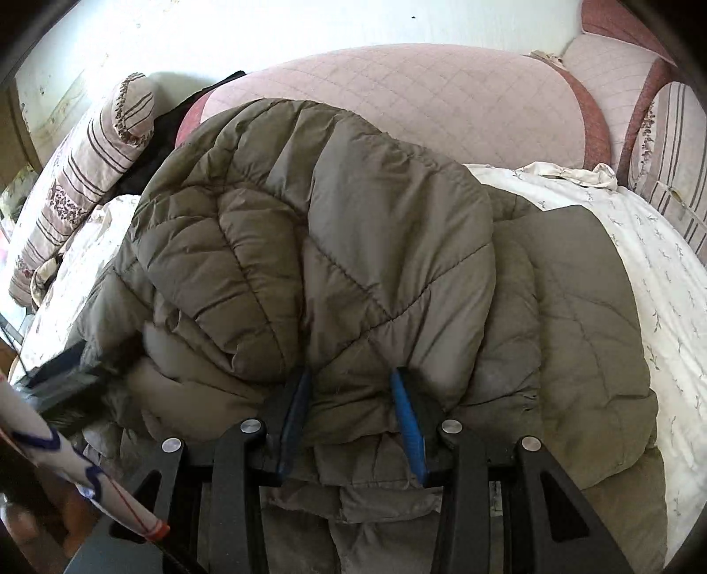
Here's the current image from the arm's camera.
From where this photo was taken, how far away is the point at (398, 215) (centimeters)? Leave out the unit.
11.6
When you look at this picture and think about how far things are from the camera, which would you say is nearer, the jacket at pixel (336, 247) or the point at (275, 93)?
jacket at pixel (336, 247)
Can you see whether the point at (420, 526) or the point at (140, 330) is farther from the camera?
point at (140, 330)
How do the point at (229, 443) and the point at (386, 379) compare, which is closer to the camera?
point at (229, 443)
